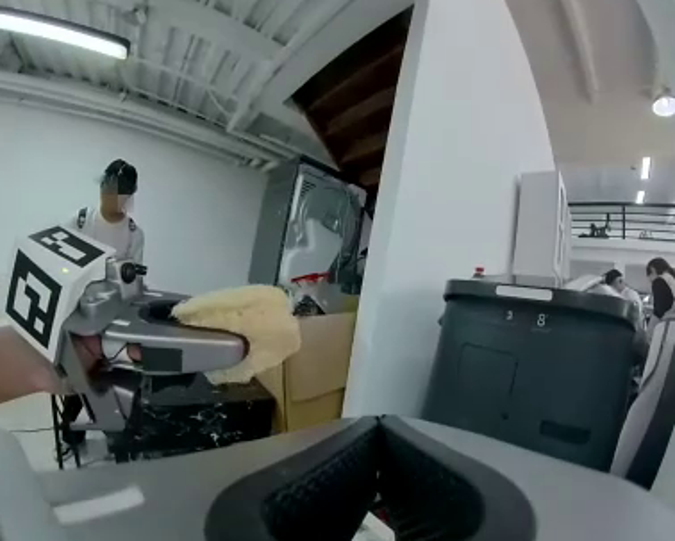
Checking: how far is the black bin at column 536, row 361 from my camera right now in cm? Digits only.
48.5
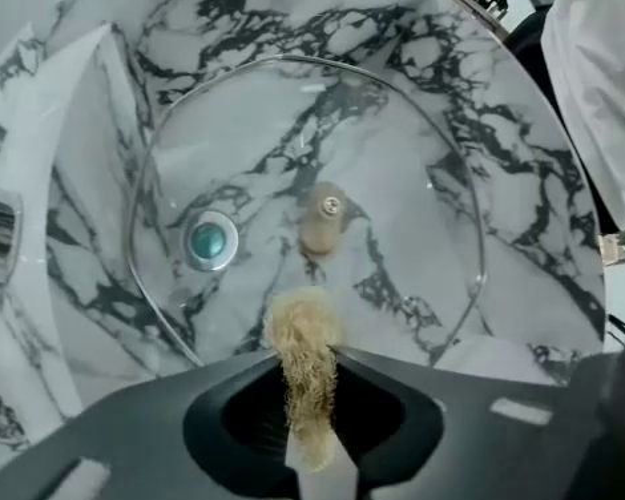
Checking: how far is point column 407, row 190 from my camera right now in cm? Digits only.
22.4
